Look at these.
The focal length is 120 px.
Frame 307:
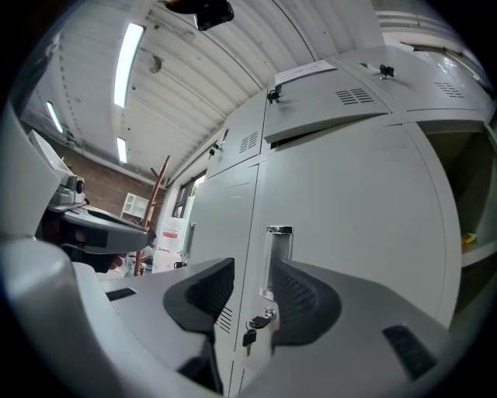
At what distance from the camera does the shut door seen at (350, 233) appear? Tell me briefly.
That's 11.4 cm.
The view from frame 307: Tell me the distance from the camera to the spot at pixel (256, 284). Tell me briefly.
Approximately 17.1 cm.
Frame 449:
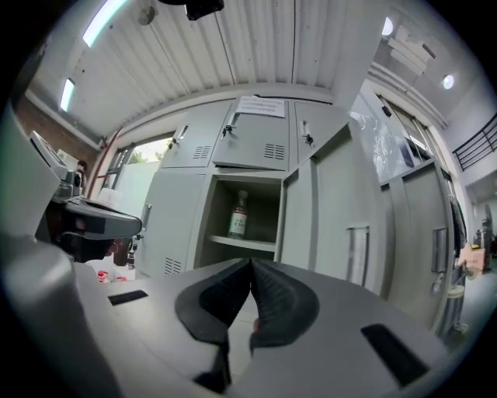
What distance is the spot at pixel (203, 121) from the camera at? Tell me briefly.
Approximately 51.3 cm.
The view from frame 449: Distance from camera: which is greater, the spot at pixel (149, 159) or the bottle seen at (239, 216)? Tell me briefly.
The spot at pixel (149, 159) is farther.
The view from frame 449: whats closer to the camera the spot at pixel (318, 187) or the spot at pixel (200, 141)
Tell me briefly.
I'd say the spot at pixel (318, 187).
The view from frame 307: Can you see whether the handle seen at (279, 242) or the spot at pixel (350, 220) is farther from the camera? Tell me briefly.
The handle seen at (279, 242) is the more distant one.
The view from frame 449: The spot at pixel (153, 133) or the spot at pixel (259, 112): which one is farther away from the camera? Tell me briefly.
The spot at pixel (153, 133) is more distant.
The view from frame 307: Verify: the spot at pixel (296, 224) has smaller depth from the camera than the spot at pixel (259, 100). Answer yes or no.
Yes.
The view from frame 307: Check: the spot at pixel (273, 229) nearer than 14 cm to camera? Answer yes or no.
No.
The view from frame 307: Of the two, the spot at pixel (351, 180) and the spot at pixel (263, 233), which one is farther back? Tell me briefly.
The spot at pixel (263, 233) is the farther one.
